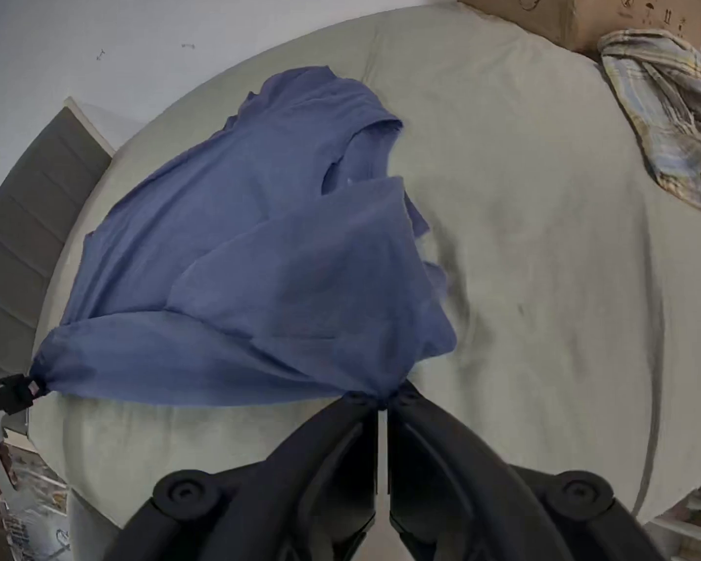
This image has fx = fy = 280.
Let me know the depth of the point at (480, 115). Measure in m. Approximately 0.234 m.
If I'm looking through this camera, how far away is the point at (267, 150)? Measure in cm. Roughly 28.1 cm.
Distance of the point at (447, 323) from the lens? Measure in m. Depth: 0.155 m.
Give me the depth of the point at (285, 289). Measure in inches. Estimated at 7.2 in.
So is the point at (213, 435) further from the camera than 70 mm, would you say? yes
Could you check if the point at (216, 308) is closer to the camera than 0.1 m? no
